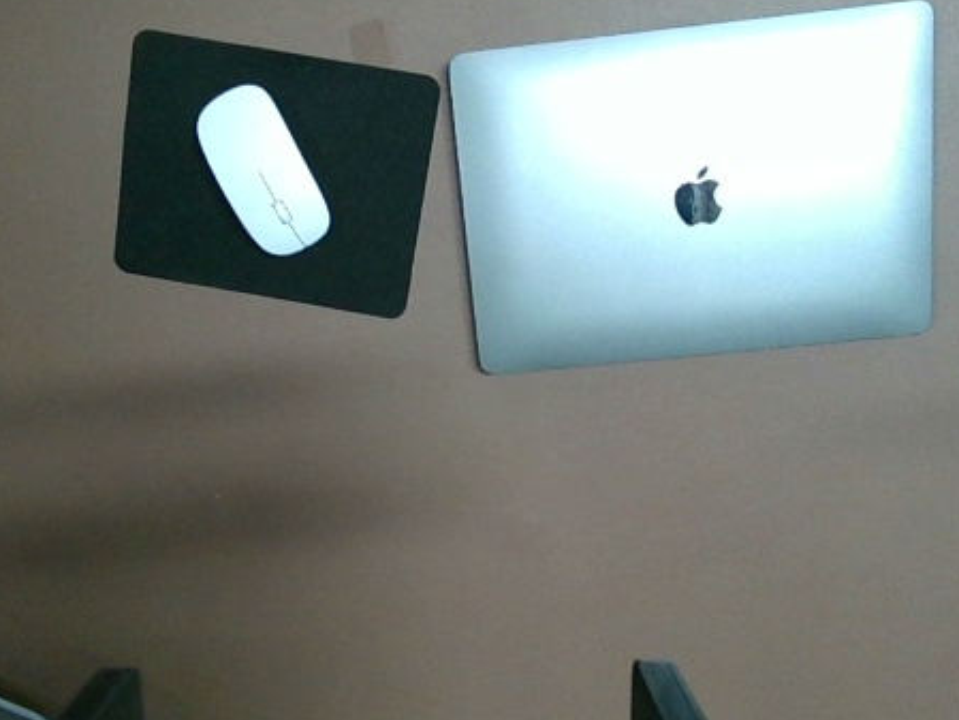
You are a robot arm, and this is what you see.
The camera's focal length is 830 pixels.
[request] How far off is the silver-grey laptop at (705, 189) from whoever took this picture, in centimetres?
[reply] 53.7
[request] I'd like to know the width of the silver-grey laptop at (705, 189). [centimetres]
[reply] 20.9
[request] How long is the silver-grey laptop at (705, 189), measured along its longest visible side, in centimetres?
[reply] 30.2
